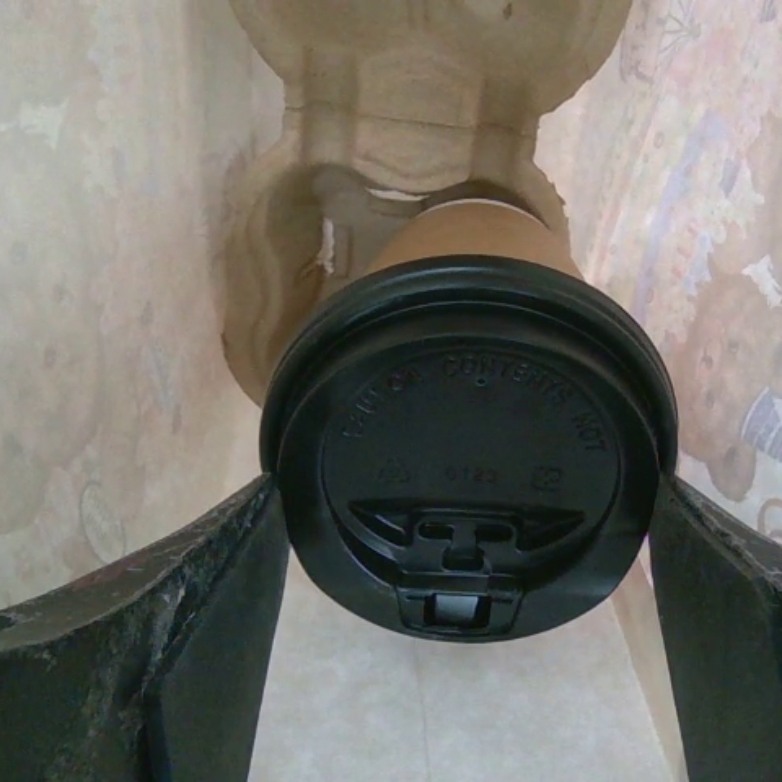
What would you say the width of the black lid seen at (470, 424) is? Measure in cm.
~8.1 cm.
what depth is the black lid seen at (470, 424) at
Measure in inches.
~5.3 in.
